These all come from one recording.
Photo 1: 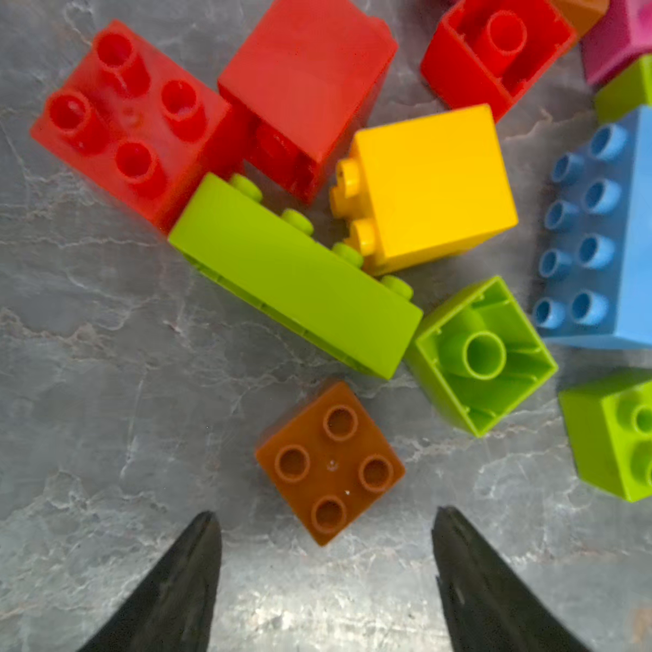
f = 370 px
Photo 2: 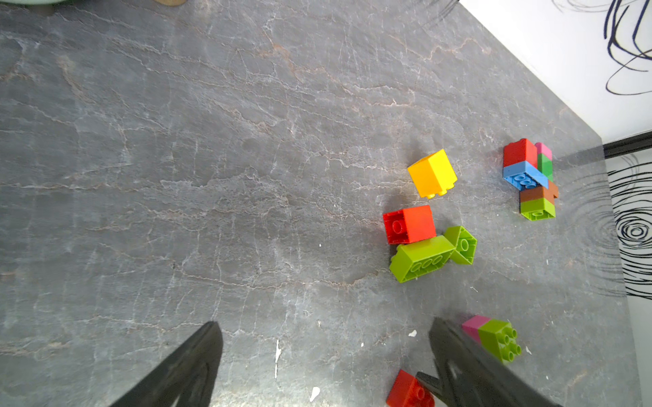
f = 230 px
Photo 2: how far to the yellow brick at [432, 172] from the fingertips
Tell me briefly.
About 21.8 centimetres.
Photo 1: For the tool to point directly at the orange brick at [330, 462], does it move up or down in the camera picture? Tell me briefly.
Up from the camera's view.
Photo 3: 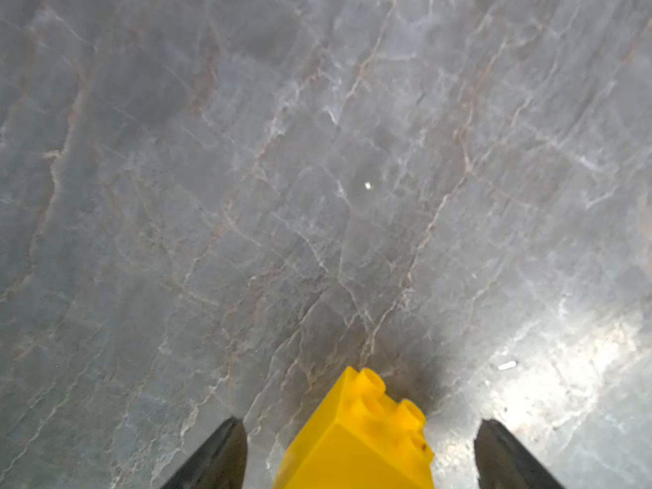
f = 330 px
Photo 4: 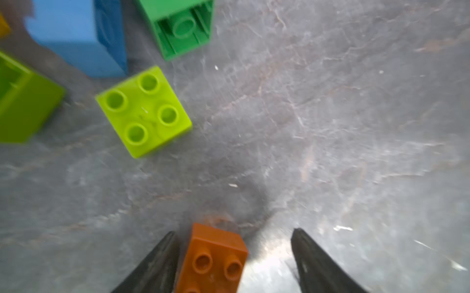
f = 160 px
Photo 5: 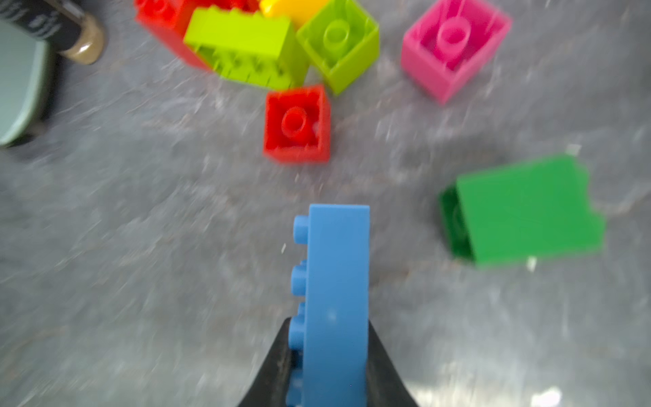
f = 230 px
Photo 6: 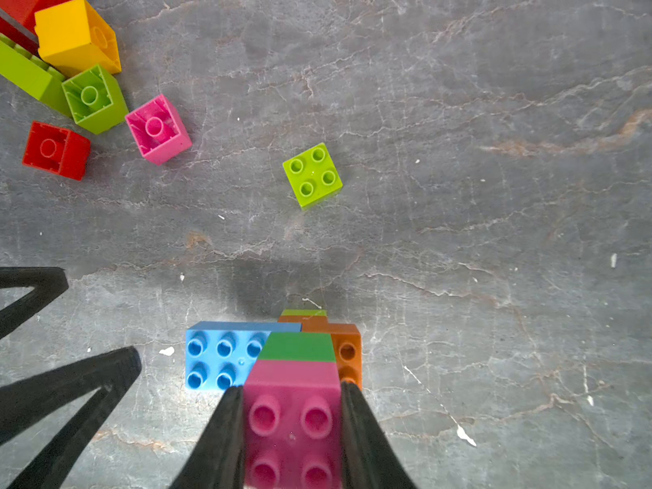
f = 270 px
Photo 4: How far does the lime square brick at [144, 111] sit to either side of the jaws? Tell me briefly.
Approximately 4.3 centimetres left.
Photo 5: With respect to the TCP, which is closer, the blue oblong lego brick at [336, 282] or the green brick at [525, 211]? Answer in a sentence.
That would be the blue oblong lego brick.
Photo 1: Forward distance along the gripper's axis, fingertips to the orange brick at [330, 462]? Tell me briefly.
Close to 1.1 centimetres.
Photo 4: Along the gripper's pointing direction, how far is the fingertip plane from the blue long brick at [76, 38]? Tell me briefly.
About 1.3 centimetres.
